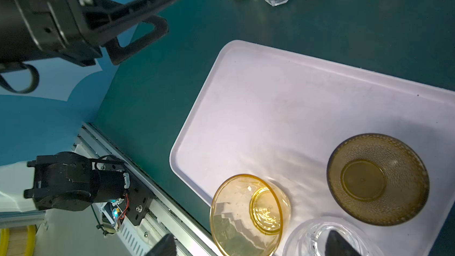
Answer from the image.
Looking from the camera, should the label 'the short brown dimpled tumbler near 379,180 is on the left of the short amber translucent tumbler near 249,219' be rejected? yes
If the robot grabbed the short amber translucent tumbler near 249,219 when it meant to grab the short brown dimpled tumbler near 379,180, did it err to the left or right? left
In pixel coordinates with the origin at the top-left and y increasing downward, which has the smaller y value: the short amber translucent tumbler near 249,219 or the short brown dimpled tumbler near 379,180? the short brown dimpled tumbler
